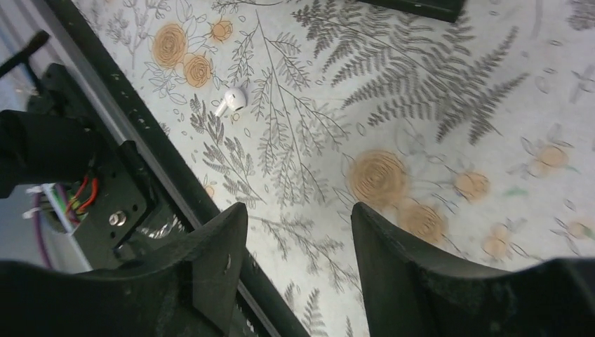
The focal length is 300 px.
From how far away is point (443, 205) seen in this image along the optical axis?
0.191 metres

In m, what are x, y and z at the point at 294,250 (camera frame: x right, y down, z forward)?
(-0.005, 0.059, 0.229)

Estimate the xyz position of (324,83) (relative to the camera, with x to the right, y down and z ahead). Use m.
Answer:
(0.017, -0.063, 0.218)

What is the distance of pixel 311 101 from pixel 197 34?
0.122 meters

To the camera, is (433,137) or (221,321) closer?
(221,321)

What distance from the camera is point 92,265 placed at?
1.002 feet

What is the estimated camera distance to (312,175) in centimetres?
22.3

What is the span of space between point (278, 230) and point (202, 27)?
18.2 cm

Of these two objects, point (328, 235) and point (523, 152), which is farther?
point (328, 235)

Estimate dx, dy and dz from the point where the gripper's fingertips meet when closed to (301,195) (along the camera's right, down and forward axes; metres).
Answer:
(0.002, -0.001, 0.077)

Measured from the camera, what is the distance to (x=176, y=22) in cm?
26.7

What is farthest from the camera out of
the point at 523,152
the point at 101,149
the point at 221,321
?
the point at 101,149

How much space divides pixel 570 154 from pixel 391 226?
13.6 cm

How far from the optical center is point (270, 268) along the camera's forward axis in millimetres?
236

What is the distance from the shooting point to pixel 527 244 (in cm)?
17.6

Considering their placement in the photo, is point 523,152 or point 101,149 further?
point 101,149

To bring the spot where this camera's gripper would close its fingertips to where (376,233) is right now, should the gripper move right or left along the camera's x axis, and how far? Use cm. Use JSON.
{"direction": "right", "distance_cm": 2.6}

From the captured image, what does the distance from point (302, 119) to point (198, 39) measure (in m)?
0.120

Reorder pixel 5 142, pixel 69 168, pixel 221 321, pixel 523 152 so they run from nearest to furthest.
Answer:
pixel 221 321 < pixel 523 152 < pixel 5 142 < pixel 69 168

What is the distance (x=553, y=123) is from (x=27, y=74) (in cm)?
49.1

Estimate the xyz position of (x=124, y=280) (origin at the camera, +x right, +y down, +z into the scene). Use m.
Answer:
(-0.028, 0.017, 0.048)

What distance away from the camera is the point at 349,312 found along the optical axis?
21.4 cm

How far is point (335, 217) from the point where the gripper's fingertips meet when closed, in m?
0.074

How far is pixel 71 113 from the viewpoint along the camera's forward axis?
1.006ft

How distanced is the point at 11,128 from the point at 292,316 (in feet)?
0.869

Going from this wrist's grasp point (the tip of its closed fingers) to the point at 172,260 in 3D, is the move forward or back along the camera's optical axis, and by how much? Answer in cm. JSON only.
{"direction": "back", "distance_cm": 7.2}

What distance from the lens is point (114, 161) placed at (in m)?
0.284
